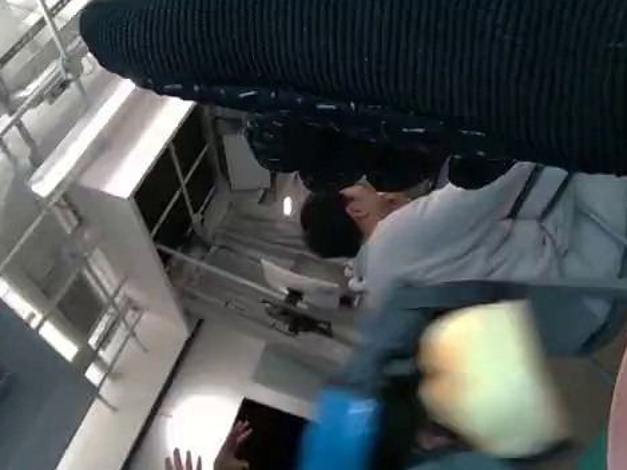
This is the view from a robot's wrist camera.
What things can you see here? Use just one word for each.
Person, hands, railings, light

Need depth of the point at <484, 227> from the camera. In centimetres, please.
100.2

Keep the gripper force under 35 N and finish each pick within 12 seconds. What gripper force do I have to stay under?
35 N

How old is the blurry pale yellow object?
Can't tell from a photo.

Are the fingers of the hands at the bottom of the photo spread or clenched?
The fingers are spread apart.

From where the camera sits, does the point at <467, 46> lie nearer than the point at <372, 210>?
Yes.

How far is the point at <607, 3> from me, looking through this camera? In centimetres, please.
6.4

